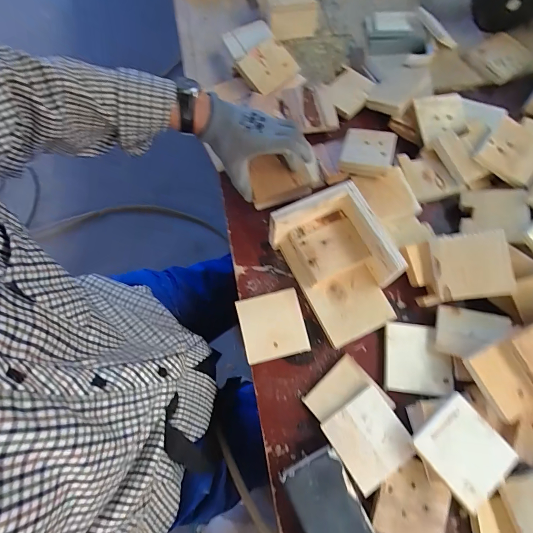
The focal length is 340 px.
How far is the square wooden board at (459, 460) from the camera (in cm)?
40.4
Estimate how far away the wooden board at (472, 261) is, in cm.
47.4
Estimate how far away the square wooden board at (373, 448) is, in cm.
43.5
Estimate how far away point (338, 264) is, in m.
0.439
